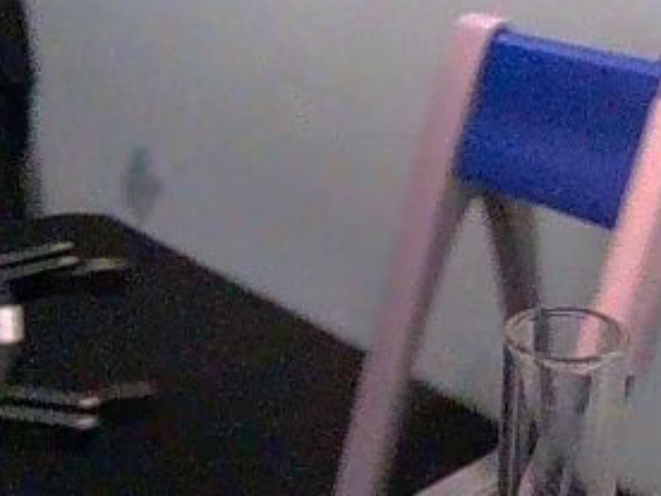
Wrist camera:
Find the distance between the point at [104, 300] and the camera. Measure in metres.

0.773

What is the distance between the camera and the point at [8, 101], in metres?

1.017

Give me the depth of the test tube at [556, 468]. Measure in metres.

0.126

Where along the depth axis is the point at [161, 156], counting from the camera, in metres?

0.862

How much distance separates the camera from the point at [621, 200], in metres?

0.355

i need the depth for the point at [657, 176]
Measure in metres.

0.313

